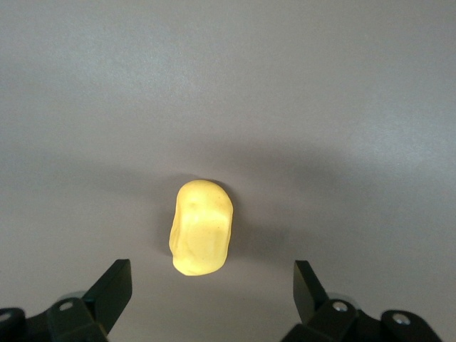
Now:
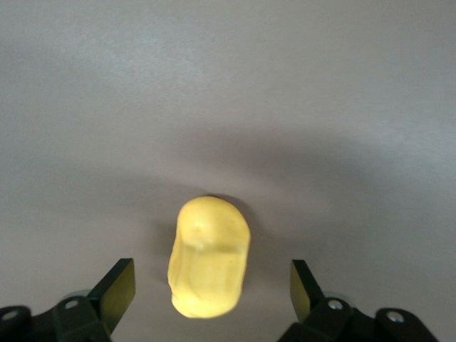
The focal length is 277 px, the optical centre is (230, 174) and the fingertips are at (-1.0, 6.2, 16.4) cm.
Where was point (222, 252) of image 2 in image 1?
[212, 221]
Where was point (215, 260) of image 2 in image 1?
[206, 227]
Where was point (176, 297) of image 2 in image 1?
[176, 257]
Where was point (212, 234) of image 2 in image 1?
[204, 207]
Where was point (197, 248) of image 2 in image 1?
[192, 218]
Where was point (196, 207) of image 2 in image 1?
[191, 187]
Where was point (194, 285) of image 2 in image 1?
[190, 246]
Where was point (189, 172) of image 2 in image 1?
[185, 163]
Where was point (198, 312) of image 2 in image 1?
[194, 269]
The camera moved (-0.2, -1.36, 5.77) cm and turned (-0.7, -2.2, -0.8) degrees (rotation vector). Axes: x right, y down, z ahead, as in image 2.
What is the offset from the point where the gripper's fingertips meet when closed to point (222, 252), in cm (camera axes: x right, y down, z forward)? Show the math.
Same point in image 1: (212, 221)
Lens distortion: small
Without the rotation = (212, 221) rotated by (0.7, 2.2, 0.8) degrees = (222, 217)
Disparity in y = 217 − 252 = -35 px
Pixels from centre = 217 − 174 = 43 px
Depth = (focal length × move down − pixels from centre × move ahead) ÷ disparity = (277 × (-1.36) − 43 × 5.77) ÷ (-35) = (-376.72 − 248.11) ÷ (-35) = -624.83 ÷ (-35) = 17.9 cm
Right of the camera = (x − centre x) × depth ÷ focal length = (222 − 230) × 17.9 ÷ 277 = -0.5 cm
Down from the camera = (y − centre y) × depth ÷ focal length = (252 − 174) × 17.9 ÷ 277 = 5.0 cm
Offset = (right, down, depth) − fingertips = (-0.5, 5.0, 17.9) − (-1.0, 6.2, 16.4) = (0.5, -1.2, 1.5) cm
Would the fingertips close on that exact spot? no
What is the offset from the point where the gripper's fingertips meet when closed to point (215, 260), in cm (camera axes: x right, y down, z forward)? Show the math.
Same point in image 1: (206, 227)
Lens distortion: small
Without the rotation = (206, 227) rotated by (0.7, 2.2, 0.8) degrees = (216, 223)
Disparity in y = 223 − 260 = -37 px
Pixels from centre = 223 − 174 = 49 px
Depth = (focal length × move down − pixels from centre × move ahead) ÷ disparity = (277 × (-1.36) − 49 × 5.77) ÷ (-37) = (-376.72 − 282.73) ÷ (-37) = -659.45 ÷ (-37) = 17.8 cm
Right of the camera = (x − centre x) × depth ÷ focal length = (215 − 230) × 17.8 ÷ 277 = -1.0 cm
Down from the camera = (y − centre y) × depth ÷ focal length = (260 − 174) × 17.8 ÷ 277 = 5.5 cm
Offset = (right, down, depth) − fingertips = (-1.0, 5.5, 17.8) − (-1.0, 6.2, 16.4) = (0.0, -0.7, 1.4) cm
Would the fingertips close on that exact spot? maybe
